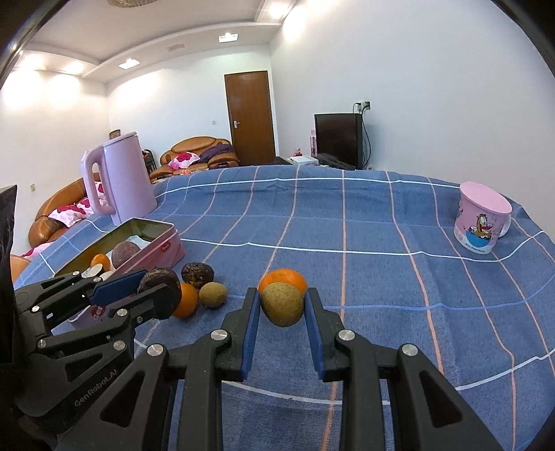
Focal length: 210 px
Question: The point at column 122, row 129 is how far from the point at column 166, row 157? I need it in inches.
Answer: 56.1

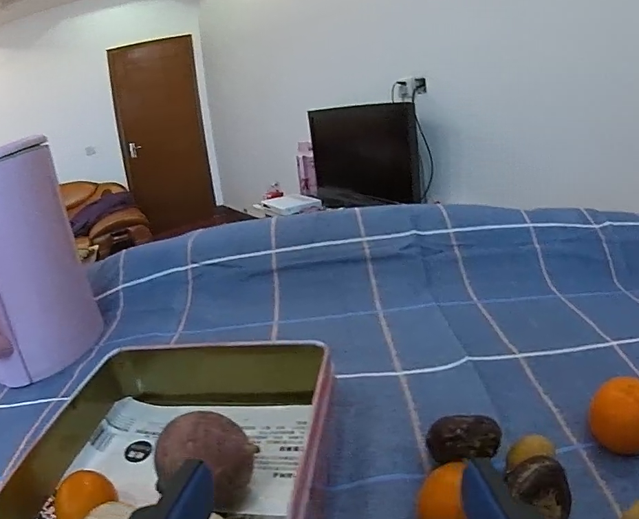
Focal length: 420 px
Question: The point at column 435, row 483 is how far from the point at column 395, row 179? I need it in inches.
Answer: 65.4

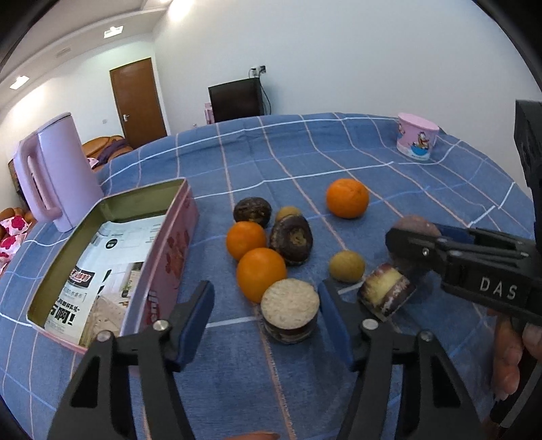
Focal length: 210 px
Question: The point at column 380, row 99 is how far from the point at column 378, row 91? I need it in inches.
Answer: 2.0

